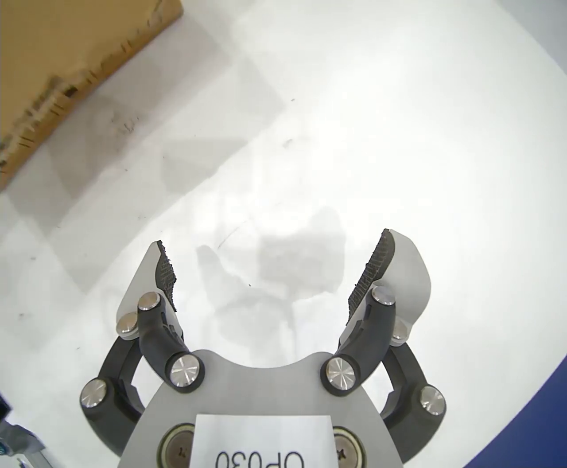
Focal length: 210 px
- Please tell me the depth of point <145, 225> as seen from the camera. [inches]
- Roughly 26.6 in
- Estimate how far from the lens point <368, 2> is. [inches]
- Roughly 29.3 in
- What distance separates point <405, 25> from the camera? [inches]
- Roughly 29.4 in
